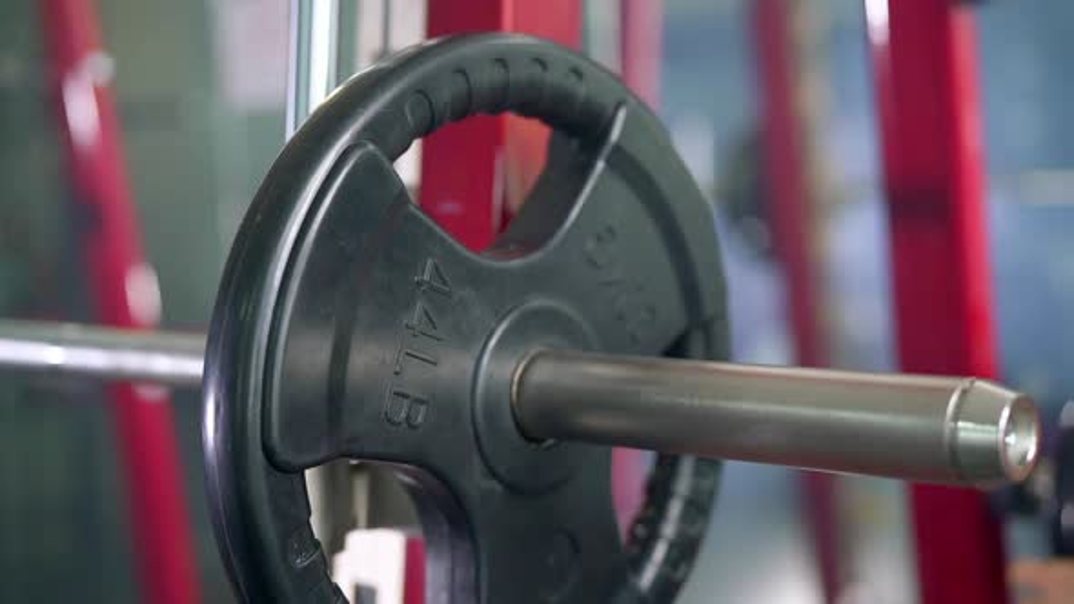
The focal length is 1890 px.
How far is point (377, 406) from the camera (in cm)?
96.8
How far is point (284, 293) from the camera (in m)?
0.90
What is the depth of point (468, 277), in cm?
103.2
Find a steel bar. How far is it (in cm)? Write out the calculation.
Pixel: (783, 417)
Edges: (514, 392), (1038, 439)
Apparent size = sqrt((1038 - 514)^2 + (439 - 392)^2) = 526 px
Real size: about 26.8 cm
Distance from the camera = focal length * real size / apparent size = 1890 * 26.8 / 526 = 96.3 cm
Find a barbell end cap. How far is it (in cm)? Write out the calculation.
Pixel: (992, 433)
Edges: (982, 381), (1003, 484)
Apparent size = sqrt((1003 - 982)^2 + (484 - 381)^2) = 105 px
Real size: about 5.0 cm
Distance from the camera = focal length * real size / apparent size = 1890 * 5.0 / 105 = 90.0 cm
